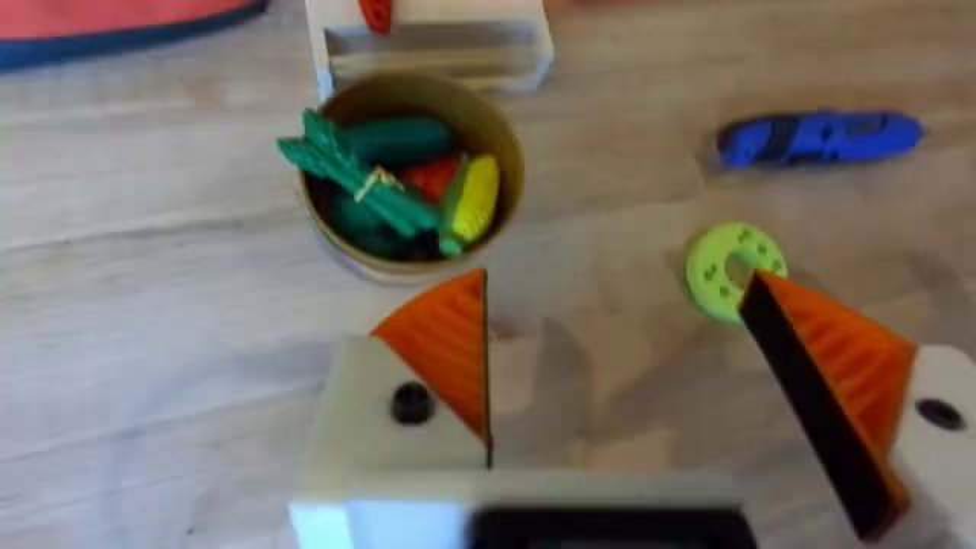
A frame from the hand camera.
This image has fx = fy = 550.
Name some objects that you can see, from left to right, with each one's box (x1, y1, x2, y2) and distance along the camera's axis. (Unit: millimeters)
- brown bowl: [300, 73, 525, 284], 384 mm
- green toy cucumber: [342, 117, 453, 168], 380 mm
- red toy vegetable: [400, 157, 459, 203], 377 mm
- yellow toy corn: [439, 156, 500, 256], 350 mm
- lime green ring: [686, 223, 787, 323], 460 mm
- blue utility knife: [717, 111, 924, 169], 494 mm

